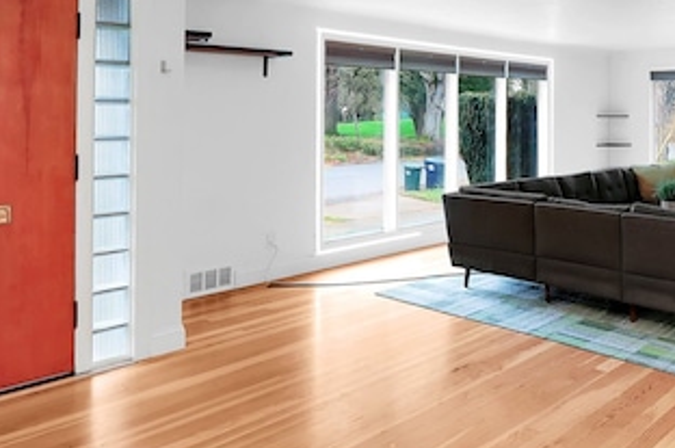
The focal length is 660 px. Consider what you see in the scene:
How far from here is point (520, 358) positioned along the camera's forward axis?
12.9 feet

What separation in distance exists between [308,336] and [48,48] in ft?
7.46

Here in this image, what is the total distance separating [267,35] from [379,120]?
159cm

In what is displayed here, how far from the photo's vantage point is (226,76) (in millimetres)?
5424

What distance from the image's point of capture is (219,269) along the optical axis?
18.4ft

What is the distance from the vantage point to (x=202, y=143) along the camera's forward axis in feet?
17.6

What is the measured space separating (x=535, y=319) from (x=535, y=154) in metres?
4.44

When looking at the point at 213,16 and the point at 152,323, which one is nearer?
the point at 152,323

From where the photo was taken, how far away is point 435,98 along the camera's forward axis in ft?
23.7

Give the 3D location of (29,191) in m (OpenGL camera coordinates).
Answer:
(-1.57, 0.20, -3.73)

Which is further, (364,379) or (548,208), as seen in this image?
(548,208)

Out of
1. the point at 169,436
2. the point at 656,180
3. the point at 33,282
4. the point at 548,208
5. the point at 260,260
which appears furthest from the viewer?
the point at 656,180

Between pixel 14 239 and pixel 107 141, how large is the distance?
2.25 ft

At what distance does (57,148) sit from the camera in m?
3.78

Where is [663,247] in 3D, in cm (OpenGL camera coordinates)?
(210, -16, -406)

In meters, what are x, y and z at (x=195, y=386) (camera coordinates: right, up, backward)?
(-0.71, -0.83, -3.78)

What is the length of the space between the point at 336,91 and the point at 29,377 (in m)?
3.53

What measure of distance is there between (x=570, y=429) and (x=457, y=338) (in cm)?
132

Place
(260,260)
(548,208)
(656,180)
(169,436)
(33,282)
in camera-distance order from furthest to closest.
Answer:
(656,180), (260,260), (548,208), (33,282), (169,436)

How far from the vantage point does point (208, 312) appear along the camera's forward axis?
5.07m

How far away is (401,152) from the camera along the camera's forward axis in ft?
22.6

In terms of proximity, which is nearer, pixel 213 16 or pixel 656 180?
pixel 213 16

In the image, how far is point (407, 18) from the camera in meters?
6.11
